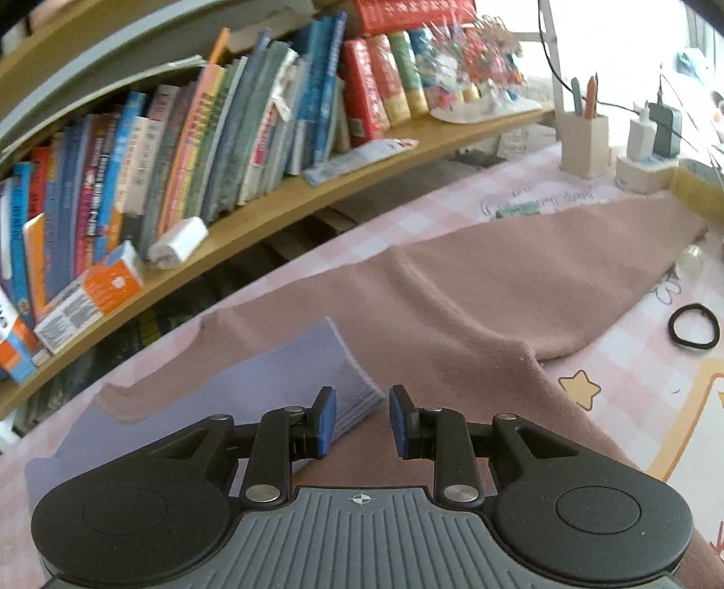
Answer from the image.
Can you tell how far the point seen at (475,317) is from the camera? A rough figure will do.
20 centimeters
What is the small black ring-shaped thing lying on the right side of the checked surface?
It looks like a hair tie
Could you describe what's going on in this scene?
A black two-fingered gripper is held over a brown cloth and a lavender-grey cloth spread on a pink checked surface. Behind them, a wooden shelf holds a row of colourful books, and a few small items sit toward the right.
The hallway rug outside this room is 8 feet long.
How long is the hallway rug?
8 feet
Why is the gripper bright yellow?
It isn't yellow; the gripper is black with blue-tinted fingertips.
